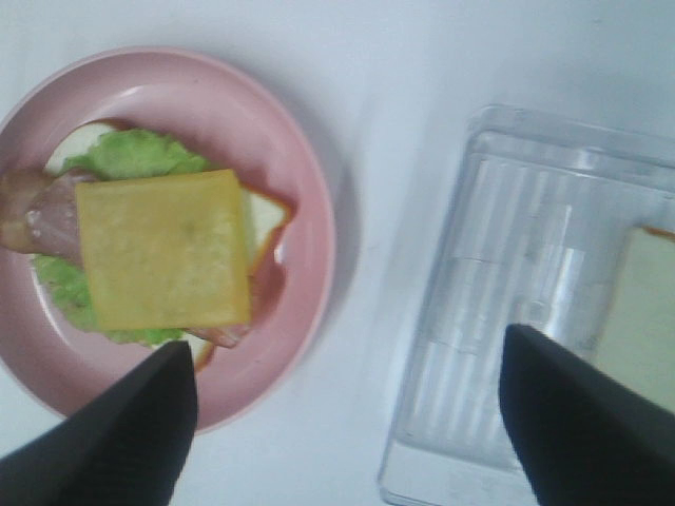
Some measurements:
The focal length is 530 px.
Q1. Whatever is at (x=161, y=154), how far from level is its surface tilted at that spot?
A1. 7°.

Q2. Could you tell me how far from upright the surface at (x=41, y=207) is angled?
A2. 81°.

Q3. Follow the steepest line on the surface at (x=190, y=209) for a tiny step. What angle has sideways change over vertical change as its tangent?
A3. 87°.

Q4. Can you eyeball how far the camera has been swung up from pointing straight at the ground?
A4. 10°.

